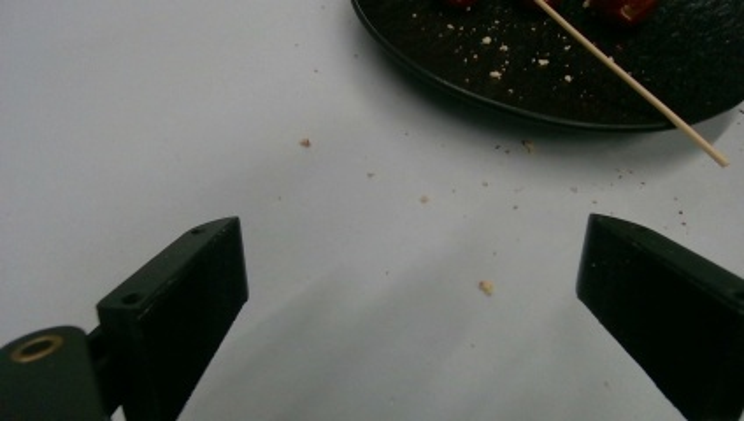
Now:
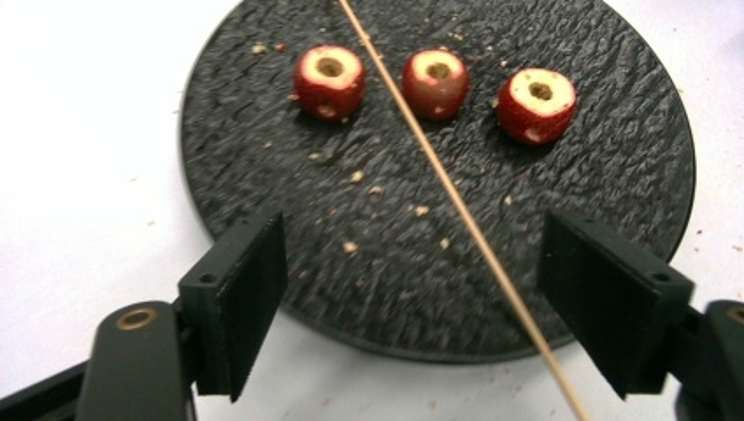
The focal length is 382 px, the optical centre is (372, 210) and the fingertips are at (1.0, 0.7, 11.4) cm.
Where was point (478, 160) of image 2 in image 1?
[579, 36]
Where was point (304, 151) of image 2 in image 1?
[442, 22]
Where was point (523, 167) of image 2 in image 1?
[616, 43]
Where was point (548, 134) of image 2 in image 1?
[640, 11]
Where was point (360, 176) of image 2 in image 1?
[489, 40]
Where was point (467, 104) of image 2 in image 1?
[563, 4]
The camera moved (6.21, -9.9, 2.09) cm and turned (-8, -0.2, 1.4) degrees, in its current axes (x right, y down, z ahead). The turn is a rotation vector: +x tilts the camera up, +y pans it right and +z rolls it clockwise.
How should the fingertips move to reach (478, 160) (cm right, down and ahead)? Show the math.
Match in image 1: (579, 36)
Lens distortion: small
Corrected for the turn = (579, 36) rotated by (8, 0.2, -1.4) degrees = (592, -39)
Parallax in y = -39 - 160 = -199 px
Pixels from centre = -39 - 210 = -249 px
Depth = (focal length × move down - pixels from centre × move ahead) / parallax = (382 × (-9.9) - (-249) × 2.09) / (-199) = (-3781.8 - (-520.41)) / (-199) = -3261.39 / (-199) = 16.4 cm
Right of the camera = (x - centre x) × depth / focal length = (478 - 372) × 16.4 / 382 = 4.6 cm
Down from the camera = (y - centre y) × depth / focal length = (160 - 210) × 16.4 / 382 = -2.1 cm
From the fingertips = (right, down, depth) - fingertips = (4.6, -2.1, 16.4) - (1.0, 0.7, 11.4) = (3.6, -2.8, 5.0) cm
Between the fingers? no
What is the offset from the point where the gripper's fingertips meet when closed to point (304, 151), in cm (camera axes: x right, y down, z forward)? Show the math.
Match in image 1: (442, 22)
Lens distortion: small
Corrected for the turn = (442, 22) rotated by (8, 0.2, -1.4) degrees = (444, -52)
Parallax in y = -52 - 151 = -203 px
Pixels from centre = -52 - 210 = -262 px
Depth = (focal length × move down - pixels from centre × move ahead) / parallax = (382 × (-9.9) - (-262) × 2.09) / (-203) = (-3781.8 - (-547.58)) / (-203) = -3234.22 / (-203) = 15.9 cm
Right of the camera = (x - centre x) × depth / focal length = (304 - 372) × 15.9 / 382 = -2.8 cm
Down from the camera = (y - centre y) × depth / focal length = (151 - 210) × 15.9 / 382 = -2.5 cm
From the fingertips = (right, down, depth) - fingertips = (-2.8, -2.5, 15.9) - (1.0, 0.7, 11.4) = (-3.8, -3.2, 4.5) cm
Between the fingers? no
